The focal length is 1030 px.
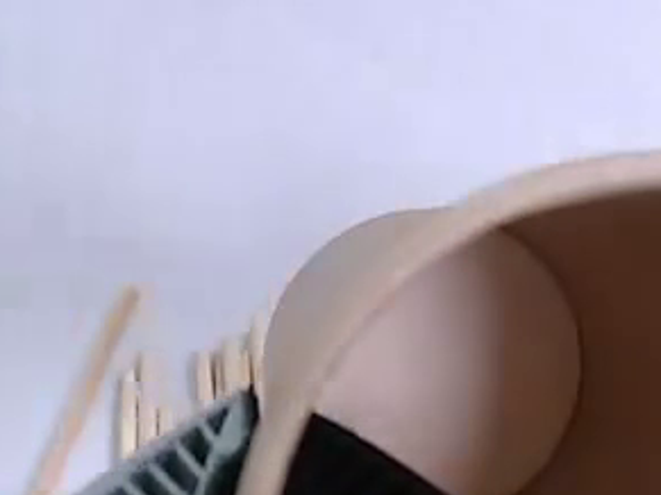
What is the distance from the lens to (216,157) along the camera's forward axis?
1.160ft

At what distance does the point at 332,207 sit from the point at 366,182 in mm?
15

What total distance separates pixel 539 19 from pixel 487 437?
0.673 ft

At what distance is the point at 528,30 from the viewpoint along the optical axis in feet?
1.211

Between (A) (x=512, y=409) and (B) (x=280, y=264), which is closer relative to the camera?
(A) (x=512, y=409)

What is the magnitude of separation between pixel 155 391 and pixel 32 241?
70 mm

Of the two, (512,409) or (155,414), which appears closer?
(512,409)

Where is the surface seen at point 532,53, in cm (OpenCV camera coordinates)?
(7.1, -6.9, 36.5)

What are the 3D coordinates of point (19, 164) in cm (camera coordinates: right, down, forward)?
(-10.8, -2.9, 35.6)

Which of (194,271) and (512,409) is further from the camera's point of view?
(194,271)

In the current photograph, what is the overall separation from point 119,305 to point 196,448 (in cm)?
20.4

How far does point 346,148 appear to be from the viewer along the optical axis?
353mm

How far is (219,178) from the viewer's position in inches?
13.78

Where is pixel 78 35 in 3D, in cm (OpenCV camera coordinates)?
(-9.3, -7.8, 37.6)

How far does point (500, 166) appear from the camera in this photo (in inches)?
13.66

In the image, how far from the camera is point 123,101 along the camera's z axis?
36.5cm

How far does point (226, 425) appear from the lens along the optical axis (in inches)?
5.15

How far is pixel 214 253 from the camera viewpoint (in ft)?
1.109

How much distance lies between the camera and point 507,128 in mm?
354

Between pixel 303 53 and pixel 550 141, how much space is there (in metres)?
0.093

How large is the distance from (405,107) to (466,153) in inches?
1.08
